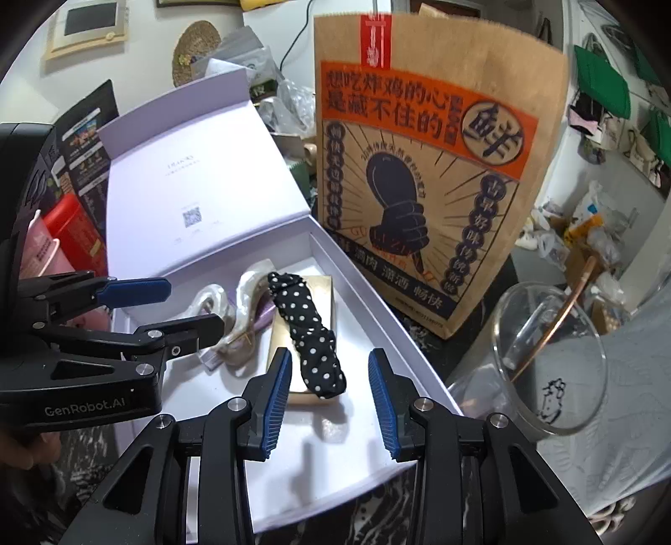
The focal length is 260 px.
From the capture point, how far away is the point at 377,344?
0.204 metres

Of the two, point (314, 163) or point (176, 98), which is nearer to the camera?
point (176, 98)

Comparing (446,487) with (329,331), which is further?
(329,331)

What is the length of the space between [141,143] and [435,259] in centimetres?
38.5

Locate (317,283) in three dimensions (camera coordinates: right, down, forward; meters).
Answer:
(-0.011, -0.002, 0.208)

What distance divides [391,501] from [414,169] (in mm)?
226

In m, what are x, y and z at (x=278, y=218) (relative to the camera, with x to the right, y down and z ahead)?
(-0.049, -0.064, 0.235)

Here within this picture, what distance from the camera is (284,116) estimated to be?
0.323 m

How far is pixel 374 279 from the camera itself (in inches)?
9.06

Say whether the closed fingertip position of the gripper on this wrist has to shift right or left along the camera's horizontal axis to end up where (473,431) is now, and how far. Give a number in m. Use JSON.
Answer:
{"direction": "right", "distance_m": 0.046}

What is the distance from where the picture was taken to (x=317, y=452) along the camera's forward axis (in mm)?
160

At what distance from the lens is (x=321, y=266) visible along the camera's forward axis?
10.48 inches

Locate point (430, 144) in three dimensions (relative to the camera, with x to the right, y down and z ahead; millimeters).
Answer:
(56, -80, 122)

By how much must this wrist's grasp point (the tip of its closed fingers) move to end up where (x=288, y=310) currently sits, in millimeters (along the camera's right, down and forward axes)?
(-29, -21, 38)

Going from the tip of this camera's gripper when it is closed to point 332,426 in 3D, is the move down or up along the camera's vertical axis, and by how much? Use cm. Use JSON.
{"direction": "down", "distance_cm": 6.7}

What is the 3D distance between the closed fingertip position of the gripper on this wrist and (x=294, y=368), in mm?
47

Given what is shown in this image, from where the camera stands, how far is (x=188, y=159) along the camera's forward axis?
24.1 centimetres

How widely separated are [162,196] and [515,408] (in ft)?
1.085

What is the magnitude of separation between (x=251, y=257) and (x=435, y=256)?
16.8 centimetres

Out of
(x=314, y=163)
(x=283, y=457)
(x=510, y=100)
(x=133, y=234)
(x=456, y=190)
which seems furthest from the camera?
(x=314, y=163)

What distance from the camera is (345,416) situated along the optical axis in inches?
6.93

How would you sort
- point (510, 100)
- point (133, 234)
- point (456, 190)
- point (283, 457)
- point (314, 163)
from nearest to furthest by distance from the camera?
point (510, 100), point (456, 190), point (283, 457), point (133, 234), point (314, 163)

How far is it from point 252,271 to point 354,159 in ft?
0.392

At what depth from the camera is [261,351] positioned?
0.214 metres

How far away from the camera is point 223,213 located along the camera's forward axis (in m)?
0.228

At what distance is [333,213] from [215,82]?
0.259 metres

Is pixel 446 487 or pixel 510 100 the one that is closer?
pixel 446 487
